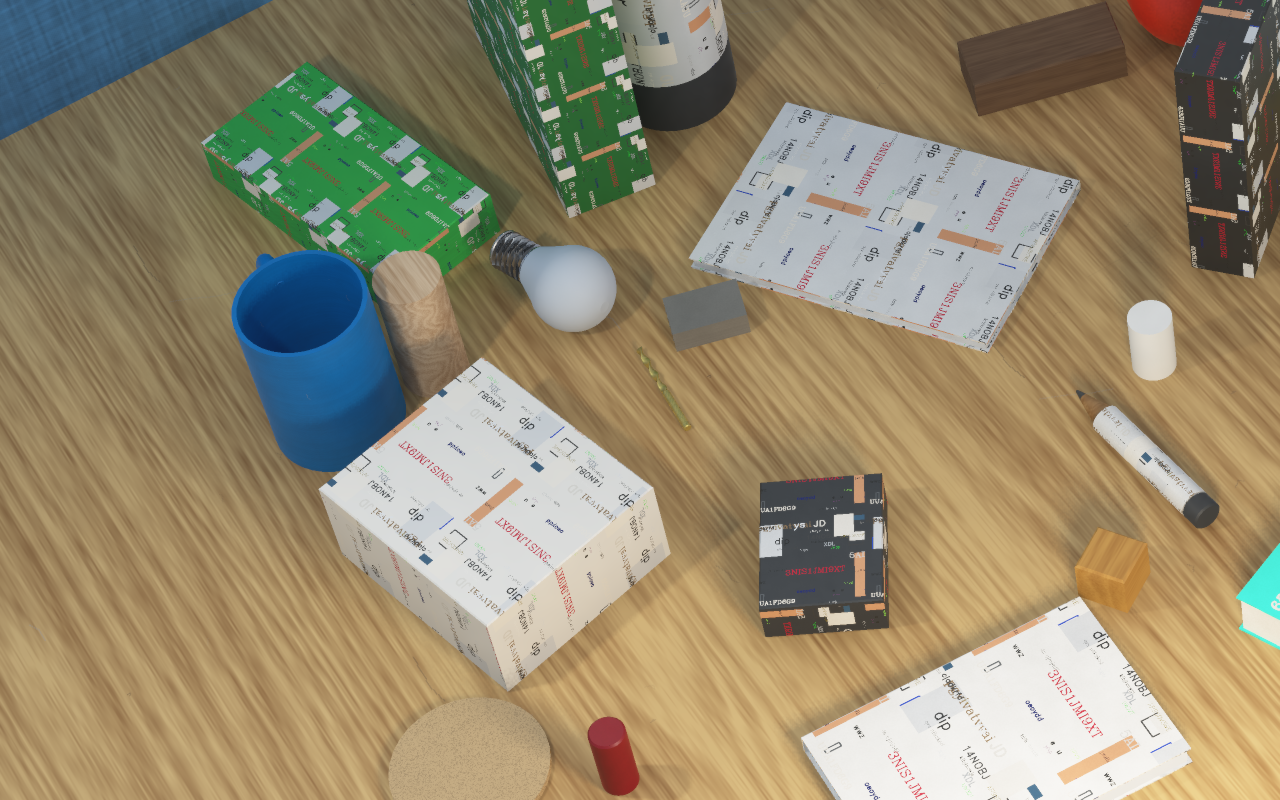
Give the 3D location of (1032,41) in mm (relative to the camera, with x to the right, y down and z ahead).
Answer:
(239, -218, 2500)

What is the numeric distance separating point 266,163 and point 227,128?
0.141ft

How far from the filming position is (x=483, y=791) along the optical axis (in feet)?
7.376

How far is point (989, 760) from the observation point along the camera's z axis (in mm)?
2196

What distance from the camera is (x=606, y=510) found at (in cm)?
228.1

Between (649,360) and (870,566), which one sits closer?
(870,566)

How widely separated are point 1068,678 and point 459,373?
0.433 m

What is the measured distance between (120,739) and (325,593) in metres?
0.144

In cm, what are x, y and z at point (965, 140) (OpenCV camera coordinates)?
(19.8, -15.8, 249.6)

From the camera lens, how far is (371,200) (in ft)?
8.193

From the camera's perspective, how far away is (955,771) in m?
2.195

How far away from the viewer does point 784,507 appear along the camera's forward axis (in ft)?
7.569

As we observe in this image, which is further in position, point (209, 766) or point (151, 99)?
point (151, 99)

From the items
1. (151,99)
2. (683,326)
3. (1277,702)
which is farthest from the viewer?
(151,99)

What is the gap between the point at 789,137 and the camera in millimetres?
2509

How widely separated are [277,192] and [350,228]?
0.060 meters

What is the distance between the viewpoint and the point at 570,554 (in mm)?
2266
